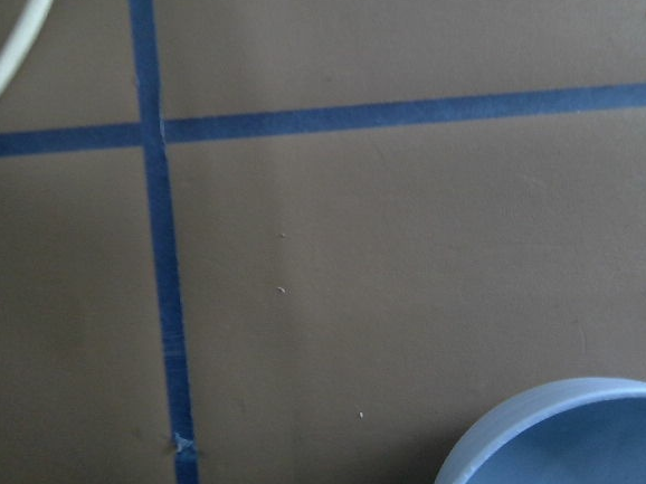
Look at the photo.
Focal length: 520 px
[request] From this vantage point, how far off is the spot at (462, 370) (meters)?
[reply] Maybe 0.192 meters.
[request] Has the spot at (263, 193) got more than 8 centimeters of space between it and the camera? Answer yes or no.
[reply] yes
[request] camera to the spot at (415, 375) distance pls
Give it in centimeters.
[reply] Depth: 19.2 centimeters.
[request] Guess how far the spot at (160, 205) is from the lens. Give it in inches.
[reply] 7.5 inches or so.
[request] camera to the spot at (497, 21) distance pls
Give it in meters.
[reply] Roughly 0.186 meters.
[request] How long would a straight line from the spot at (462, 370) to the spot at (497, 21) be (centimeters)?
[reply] About 12.8 centimeters.
